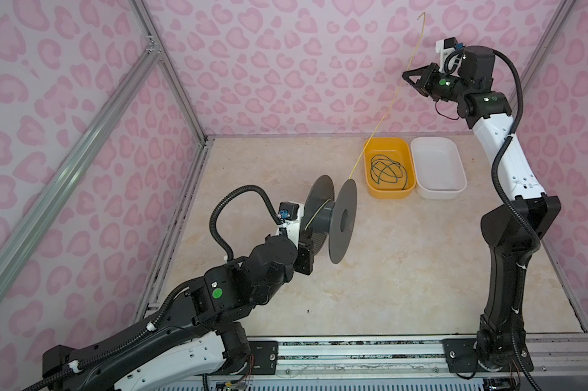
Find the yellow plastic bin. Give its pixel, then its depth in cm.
(389, 171), 111.8 cm
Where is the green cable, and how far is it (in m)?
(384, 168), 1.108 m
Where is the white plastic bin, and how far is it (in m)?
(436, 158), 1.186 m
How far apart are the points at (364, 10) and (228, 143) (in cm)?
70.0
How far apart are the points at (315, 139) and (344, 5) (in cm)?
50.3
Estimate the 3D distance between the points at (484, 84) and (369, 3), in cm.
43.4
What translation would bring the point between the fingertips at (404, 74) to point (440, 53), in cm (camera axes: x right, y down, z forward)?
7.0, -2.9, -7.4
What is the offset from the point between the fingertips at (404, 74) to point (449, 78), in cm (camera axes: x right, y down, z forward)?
8.2, 4.0, -10.3
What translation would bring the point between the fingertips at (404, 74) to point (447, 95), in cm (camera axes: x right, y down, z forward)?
7.8, 7.9, -10.1
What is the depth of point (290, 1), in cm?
88.8
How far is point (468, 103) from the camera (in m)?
0.640
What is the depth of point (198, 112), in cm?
118.3
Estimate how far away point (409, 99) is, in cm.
114.5
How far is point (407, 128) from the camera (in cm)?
124.8
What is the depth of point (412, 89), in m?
1.114
